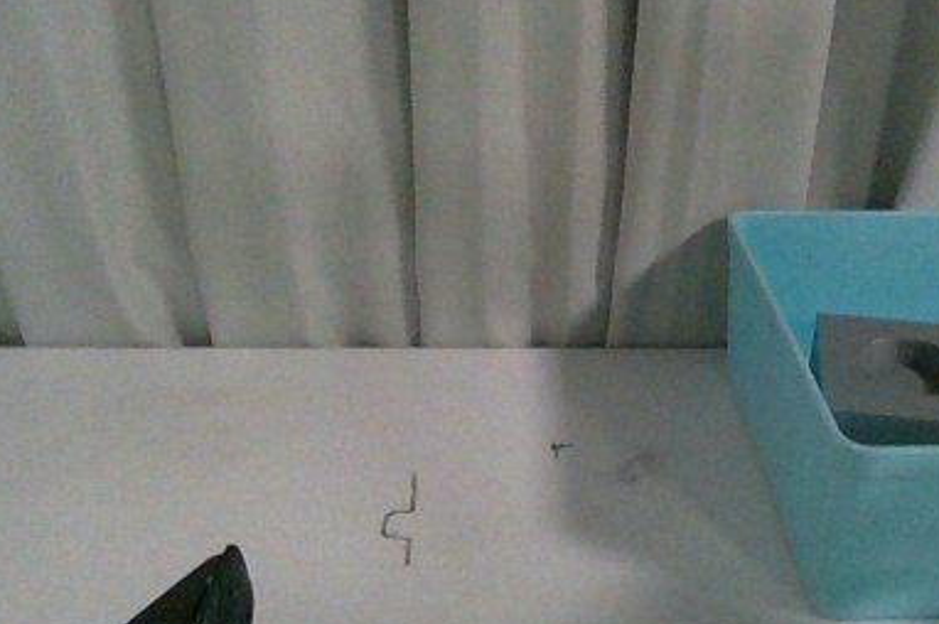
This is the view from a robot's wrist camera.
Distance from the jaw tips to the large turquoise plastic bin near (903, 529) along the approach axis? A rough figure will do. 24 cm
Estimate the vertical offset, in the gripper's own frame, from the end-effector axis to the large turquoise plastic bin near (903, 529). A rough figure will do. down by 19 cm
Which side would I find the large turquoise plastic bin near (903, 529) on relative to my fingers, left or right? right
